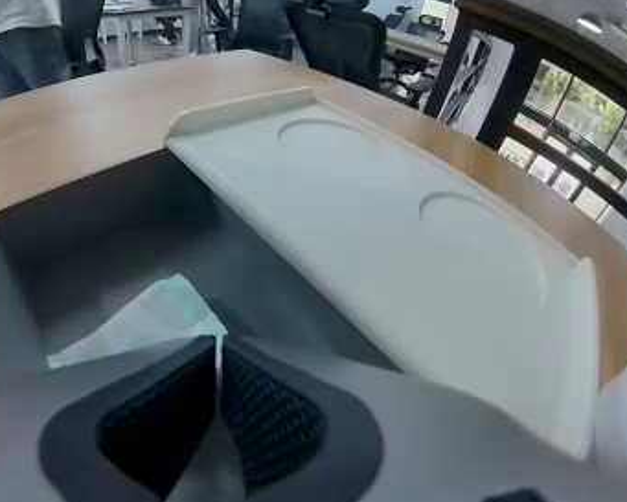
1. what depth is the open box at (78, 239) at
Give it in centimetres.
Looks like 13.8 cm.
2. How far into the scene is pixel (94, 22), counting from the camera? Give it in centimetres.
Depth: 96.3 cm.
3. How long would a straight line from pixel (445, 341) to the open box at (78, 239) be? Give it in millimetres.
My estimate is 206 mm.
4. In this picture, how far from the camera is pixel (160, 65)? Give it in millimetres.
Its depth is about 440 mm.
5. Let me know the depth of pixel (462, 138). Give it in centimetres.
That's 48.0 cm.
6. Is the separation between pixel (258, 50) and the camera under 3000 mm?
yes
